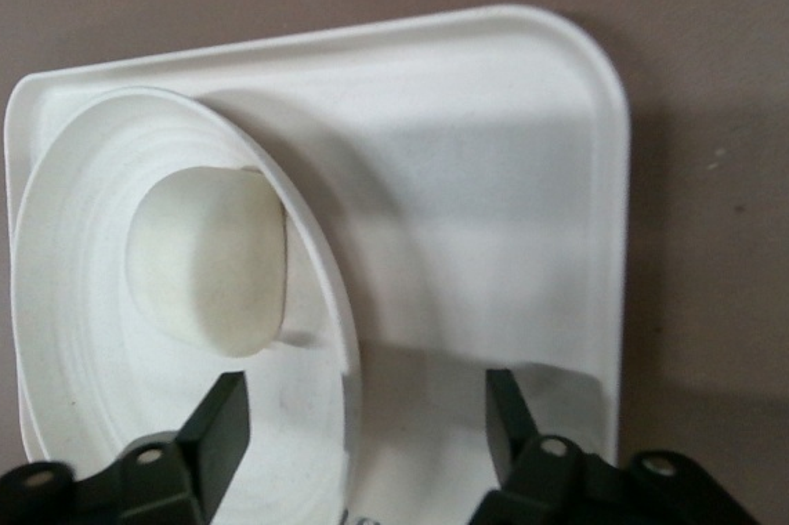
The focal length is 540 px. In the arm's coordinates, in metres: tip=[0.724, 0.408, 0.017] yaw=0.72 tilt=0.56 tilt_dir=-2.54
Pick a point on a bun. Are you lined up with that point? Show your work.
Bun: at (212, 263)
Spot straight below the gripper: (389, 375)
Error right in the picture: about -0.028 m
Error up in the picture: about 0.043 m
Picture right, in the arm's axes = (cos(yaw), sin(yaw)) = (cos(0.72), sin(0.72)) = (0.752, 0.659)
Picture up, in the arm's axes = (-sin(yaw), cos(yaw)) = (-0.659, 0.752)
Move = error right * picture right + error up * picture up = -0.028 * (0.752, 0.659) + 0.043 * (-0.659, 0.752) = (-0.049, 0.014) m
New position = tip + move = (0.724, 0.408) + (-0.049, 0.014) = (0.675, 0.422) m
Length of the move = sqrt((-0.049)^2 + 0.014^2) = 0.051 m
Lined up (within 0.02 m)? 0.051 >= 0.02, so no
